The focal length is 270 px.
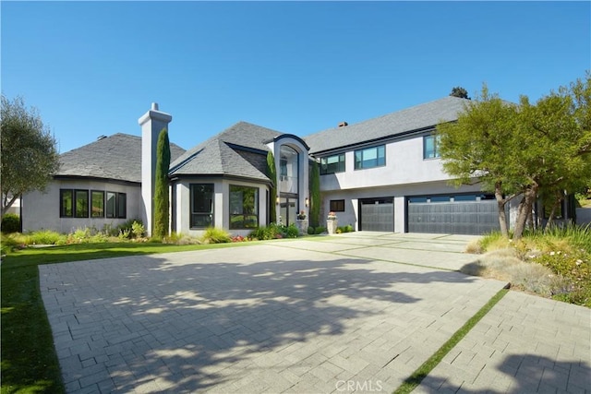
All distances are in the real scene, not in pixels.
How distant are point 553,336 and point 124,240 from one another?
17009 mm

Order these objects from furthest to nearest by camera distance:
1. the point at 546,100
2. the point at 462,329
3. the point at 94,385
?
the point at 546,100 > the point at 462,329 > the point at 94,385

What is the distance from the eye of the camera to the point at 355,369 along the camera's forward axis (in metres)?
2.74

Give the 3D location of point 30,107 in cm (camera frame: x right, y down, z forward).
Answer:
(-1195, -403, 1193)

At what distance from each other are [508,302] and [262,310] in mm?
4481

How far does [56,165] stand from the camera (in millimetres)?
13031

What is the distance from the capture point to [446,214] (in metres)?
17.8

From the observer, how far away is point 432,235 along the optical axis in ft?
56.0

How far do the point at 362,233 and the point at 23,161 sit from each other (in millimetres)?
18667

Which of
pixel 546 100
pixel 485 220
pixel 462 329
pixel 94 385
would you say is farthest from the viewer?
pixel 485 220

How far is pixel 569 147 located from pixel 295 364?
1024 centimetres

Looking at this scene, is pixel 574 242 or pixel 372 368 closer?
pixel 372 368

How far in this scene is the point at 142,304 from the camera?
468cm

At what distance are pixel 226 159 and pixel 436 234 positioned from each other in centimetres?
1451

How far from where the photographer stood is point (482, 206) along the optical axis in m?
16.3

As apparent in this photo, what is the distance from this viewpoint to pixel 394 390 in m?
2.41

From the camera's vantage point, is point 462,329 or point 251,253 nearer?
point 462,329

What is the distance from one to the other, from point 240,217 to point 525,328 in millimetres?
13602

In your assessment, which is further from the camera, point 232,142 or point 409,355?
point 232,142

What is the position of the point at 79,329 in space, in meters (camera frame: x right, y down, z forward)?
(-2.98, 1.84, 3.67)

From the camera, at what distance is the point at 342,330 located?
363 centimetres

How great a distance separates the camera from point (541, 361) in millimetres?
2938

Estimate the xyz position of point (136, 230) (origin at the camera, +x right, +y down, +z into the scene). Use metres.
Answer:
(-9.41, 1.96, 15.66)
